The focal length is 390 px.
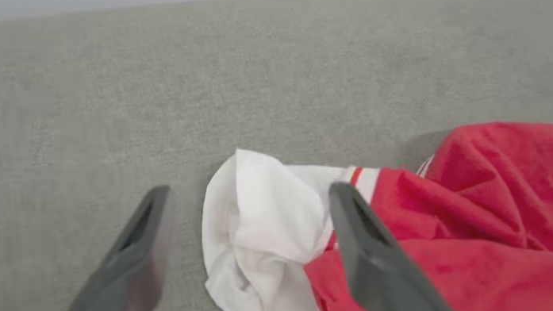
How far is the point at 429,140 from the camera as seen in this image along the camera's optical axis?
0.306 meters

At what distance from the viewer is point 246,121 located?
29.0 cm

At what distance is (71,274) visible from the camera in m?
0.221

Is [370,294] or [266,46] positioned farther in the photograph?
[266,46]

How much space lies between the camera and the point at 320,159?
28.2cm

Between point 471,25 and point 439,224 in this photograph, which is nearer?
point 439,224

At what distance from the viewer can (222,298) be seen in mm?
226

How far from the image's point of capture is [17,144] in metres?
0.256

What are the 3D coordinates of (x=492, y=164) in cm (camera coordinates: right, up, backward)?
(13.7, -0.6, -25.2)

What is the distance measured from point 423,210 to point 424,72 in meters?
0.158

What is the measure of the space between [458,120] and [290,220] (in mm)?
188

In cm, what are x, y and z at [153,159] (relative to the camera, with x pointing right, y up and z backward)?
(-8.5, -0.3, -26.4)

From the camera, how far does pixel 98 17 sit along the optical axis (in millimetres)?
337

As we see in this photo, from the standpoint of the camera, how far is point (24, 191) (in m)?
0.240

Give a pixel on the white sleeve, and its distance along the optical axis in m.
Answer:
[264, 235], 0.210 m

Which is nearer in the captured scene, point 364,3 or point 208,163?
point 208,163

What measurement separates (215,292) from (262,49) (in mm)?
207

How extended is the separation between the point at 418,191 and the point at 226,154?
0.127 metres
